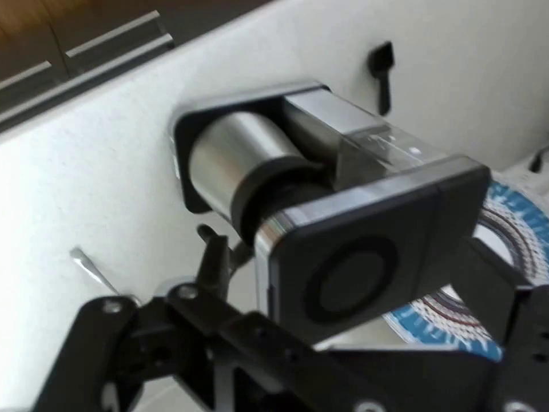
* **distance camera to the black scoop:** 0.708 metres
* **direct distance the point at 392,190–the point at 488,341:** 0.559 metres
* **more distant: the point at 90,271 or the coffee maker seen at 349,228:** the point at 90,271
* **pixel of the patterned plate:** 529,228
